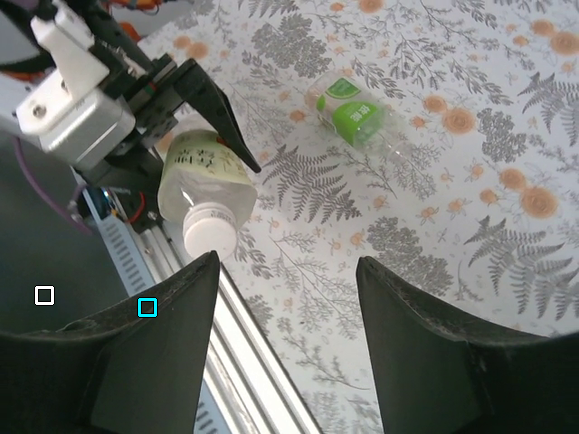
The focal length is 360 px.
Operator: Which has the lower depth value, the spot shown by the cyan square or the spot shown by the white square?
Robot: spot shown by the cyan square
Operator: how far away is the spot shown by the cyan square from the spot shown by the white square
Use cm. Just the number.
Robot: 54.7
